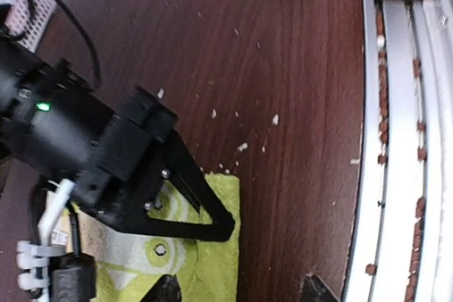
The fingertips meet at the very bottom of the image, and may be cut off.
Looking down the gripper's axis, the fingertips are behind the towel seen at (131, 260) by 4 in.
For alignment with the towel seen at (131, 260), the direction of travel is left.
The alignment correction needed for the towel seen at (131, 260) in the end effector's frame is 3 in left and 4 in down.
